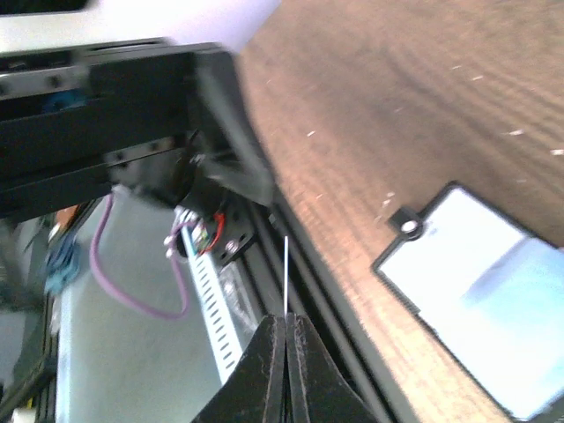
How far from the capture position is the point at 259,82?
20.58 inches

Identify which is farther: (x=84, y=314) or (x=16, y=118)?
(x=84, y=314)

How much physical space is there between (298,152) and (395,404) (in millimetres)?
278

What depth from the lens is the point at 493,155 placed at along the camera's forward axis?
27.7cm

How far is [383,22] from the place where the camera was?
0.40 meters

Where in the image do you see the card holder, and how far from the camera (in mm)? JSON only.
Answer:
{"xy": [475, 300], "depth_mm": 243}

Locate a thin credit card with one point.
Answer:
[285, 268]

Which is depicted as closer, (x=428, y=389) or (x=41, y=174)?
(x=41, y=174)

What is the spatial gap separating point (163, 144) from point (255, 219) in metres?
0.24

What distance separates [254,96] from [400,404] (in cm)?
43.3

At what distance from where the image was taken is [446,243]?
269mm

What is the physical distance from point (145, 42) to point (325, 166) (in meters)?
0.25

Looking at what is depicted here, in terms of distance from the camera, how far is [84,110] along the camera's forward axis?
0.15 meters

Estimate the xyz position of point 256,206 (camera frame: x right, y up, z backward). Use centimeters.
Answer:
(-2.9, 0.6, -42.7)

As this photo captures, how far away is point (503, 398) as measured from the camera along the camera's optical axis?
0.700 feet

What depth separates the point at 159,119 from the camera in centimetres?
17.6

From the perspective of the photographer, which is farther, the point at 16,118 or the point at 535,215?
the point at 535,215

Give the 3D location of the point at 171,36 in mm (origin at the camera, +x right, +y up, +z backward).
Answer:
(-188, 303, -590)

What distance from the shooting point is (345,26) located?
441mm
